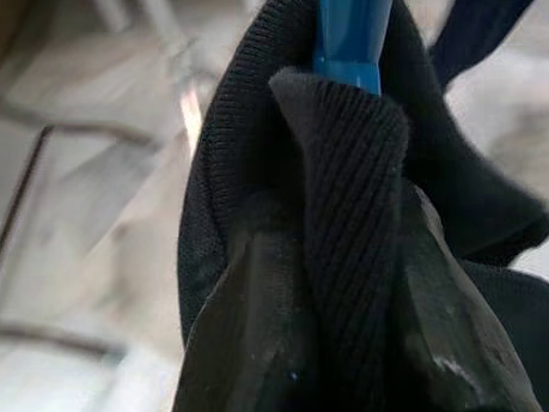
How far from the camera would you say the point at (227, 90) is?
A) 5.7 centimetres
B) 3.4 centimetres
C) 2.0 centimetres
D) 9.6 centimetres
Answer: D
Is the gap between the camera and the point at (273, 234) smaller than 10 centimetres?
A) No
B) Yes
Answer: B
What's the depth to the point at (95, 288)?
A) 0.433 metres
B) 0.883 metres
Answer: B
